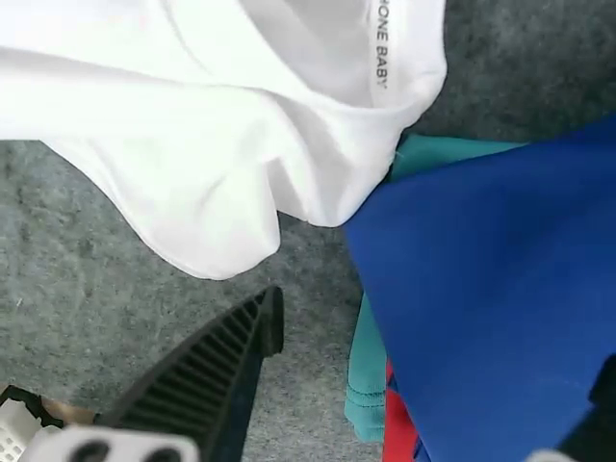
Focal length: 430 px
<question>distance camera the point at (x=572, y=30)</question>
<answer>0.144 meters</answer>
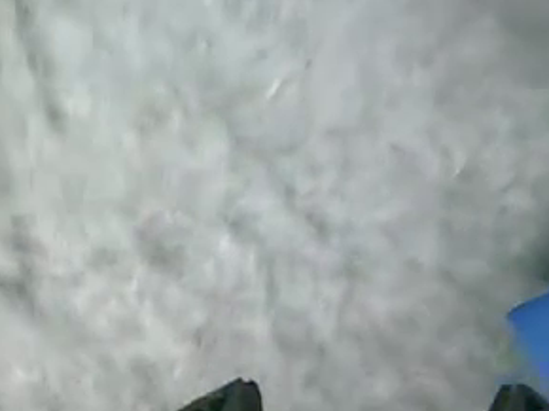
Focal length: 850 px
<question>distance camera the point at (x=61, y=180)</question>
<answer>0.198 meters</answer>
